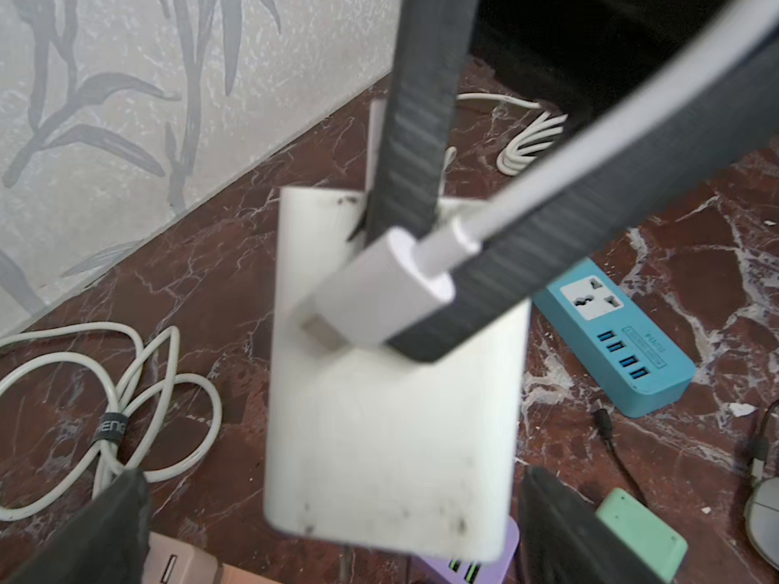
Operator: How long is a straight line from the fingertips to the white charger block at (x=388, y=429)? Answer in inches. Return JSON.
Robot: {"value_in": 1.2}
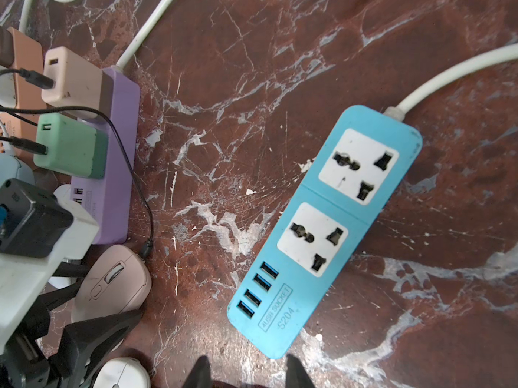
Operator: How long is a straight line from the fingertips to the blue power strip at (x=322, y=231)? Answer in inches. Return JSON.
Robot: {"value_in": 3.6}
